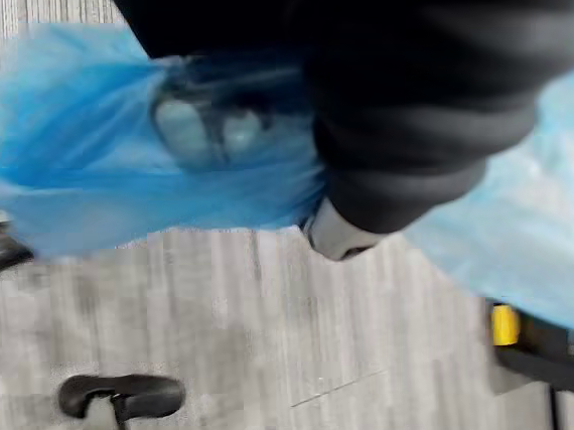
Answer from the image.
Of the spot at (383, 399) and the spot at (304, 375), is the latter farther from the camera? (Y/N)

N

From where the camera stands, is the spot at (194, 303) or the spot at (511, 127) closer? Reply in plain English.

The spot at (194, 303) and the spot at (511, 127) differ in depth, and the closer of them is the spot at (511, 127).

What distance is the spot at (136, 297) from the camera at? Roughly is fine. Reply in plain English.

The camera is separated from the spot at (136, 297) by 21in.

Would you say the spot at (33, 348) sits under 10in away from the camera? (Y/N)

N

What depth does the camera see the spot at (43, 405) at? Roughly is fine. Reply in plain English.

The spot at (43, 405) sits 18in from the camera.

Next, the distance between the spot at (136, 297) and the spot at (304, 375). Roughly is fine. Reply in plain English.

The Euclidean distance from the spot at (136, 297) to the spot at (304, 375) measures 16in.

need distance the spot at (511, 127) to the spot at (33, 348)
Roughly is fine. Reply in plain English.

The Euclidean distance from the spot at (511, 127) to the spot at (33, 348) measures 24in.

